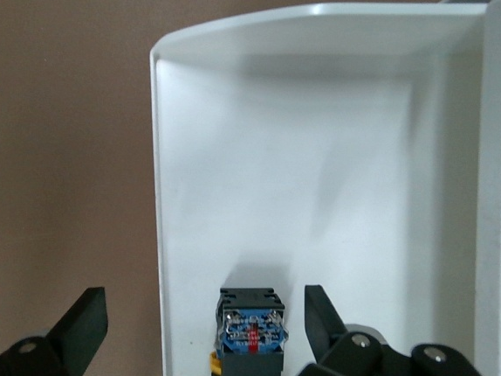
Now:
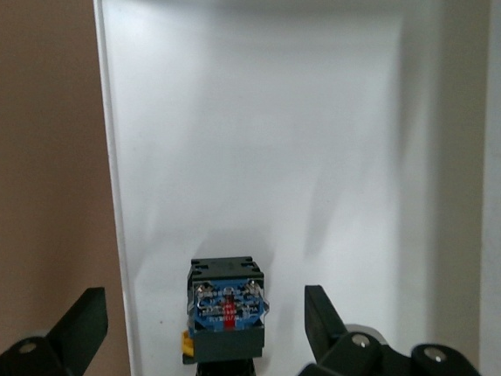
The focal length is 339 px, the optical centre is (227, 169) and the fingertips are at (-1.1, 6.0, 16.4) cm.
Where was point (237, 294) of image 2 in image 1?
[261, 322]
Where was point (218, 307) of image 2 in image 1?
[244, 333]
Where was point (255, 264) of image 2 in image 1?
[276, 296]
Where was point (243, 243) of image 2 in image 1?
[266, 276]
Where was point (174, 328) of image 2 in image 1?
[202, 349]
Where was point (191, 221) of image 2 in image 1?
[221, 255]
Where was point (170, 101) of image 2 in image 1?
[208, 152]
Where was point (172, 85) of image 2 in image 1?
[210, 138]
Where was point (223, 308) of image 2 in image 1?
[249, 334]
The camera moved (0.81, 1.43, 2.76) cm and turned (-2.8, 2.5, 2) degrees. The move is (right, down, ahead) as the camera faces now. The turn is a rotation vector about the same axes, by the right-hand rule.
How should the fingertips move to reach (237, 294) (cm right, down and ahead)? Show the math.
Match in image 1: (261, 322)
Lens distortion: small
With the camera's turn undone = (261, 322) rotated by (2.8, -2.5, -2) degrees = (250, 301)
Disparity in x = 250 - 237 = 13 px
Pixels from centre = 250 - 227 = 23 px
Depth = (focal length × move right - pixels from centre × move ahead) / disparity = (339 × 0.81 - 23 × 2.76) / 13 = (274.59 - 63.48) / 13 = 211.11 / 13 = 16.2 cm
Right of the camera = (x - centre x) × depth / focal length = (237 - 227) × 16.2 / 339 = 0.5 cm
Down from the camera = (y - centre y) × depth / focal length = (294 - 169) × 16.2 / 339 = 6.0 cm
Offset = (right, down, depth) - fingertips = (0.5, 6.0, 16.2) - (-1.1, 6.0, 16.4) = (1.6, 0.0, -0.2) cm
Between the fingers? yes
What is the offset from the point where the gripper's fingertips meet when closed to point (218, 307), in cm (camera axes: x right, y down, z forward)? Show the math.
Match in image 1: (244, 333)
Lens distortion: small
With the camera's turn undone = (244, 333) rotated by (2.8, -2.5, -2) degrees = (234, 312)
Disparity in x = 234 - 218 = 16 px
Pixels from centre = 234 - 227 = 7 px
Depth = (focal length × move right - pixels from centre × move ahead) / disparity = (339 × 0.81 - 7 × 2.76) / 16 = (274.59 - 19.32) / 16 = 255.27 / 16 = 16.0 cm
Right of the camera = (x - centre x) × depth / focal length = (218 - 227) × 16.0 / 339 = -0.4 cm
Down from the camera = (y - centre y) × depth / focal length = (307 - 169) × 16.0 / 339 = 6.5 cm
Offset = (right, down, depth) - fingertips = (-0.4, 6.5, 16.0) - (-1.1, 6.0, 16.4) = (0.7, 0.5, -0.4) cm
Between the fingers? yes
